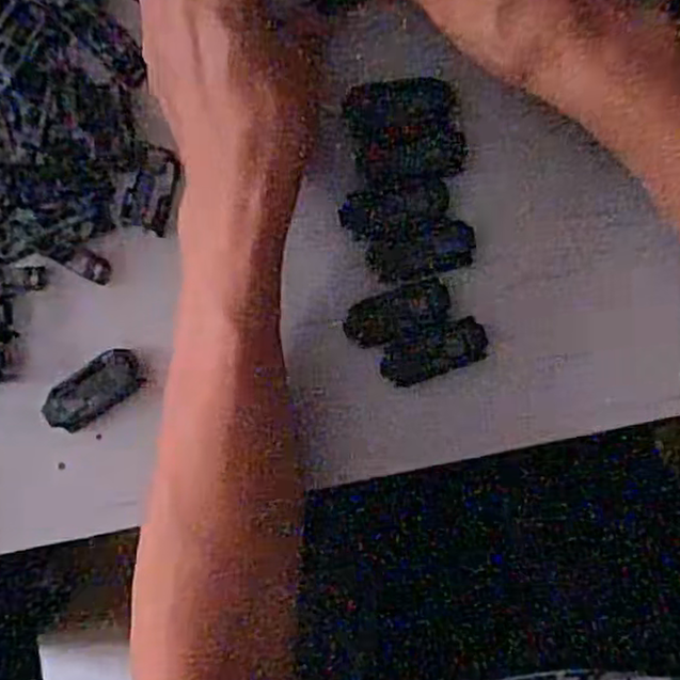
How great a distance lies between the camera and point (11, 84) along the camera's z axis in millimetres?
359

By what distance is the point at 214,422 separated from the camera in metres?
0.288

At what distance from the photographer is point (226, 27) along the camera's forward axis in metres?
0.288

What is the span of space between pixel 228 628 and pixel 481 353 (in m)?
0.171

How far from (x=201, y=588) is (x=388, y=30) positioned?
25.6cm

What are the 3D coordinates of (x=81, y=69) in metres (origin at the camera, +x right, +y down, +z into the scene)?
(-0.120, -0.125, 0.361)

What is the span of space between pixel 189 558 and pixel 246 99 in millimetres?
180

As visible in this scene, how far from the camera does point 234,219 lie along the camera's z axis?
29.2 centimetres

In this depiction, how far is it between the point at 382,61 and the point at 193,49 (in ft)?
0.290

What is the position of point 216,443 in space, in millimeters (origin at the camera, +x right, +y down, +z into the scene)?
(-49, 43, 286)

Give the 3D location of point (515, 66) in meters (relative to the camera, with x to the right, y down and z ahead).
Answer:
(0.070, -0.105, 0.289)

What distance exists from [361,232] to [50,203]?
149 millimetres

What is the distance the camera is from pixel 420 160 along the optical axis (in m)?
0.343

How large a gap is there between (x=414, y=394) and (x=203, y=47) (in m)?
0.173

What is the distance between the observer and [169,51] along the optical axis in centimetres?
30.4

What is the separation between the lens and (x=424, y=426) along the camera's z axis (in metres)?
0.345

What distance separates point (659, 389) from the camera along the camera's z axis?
1.105 ft

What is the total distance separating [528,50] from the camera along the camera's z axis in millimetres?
285
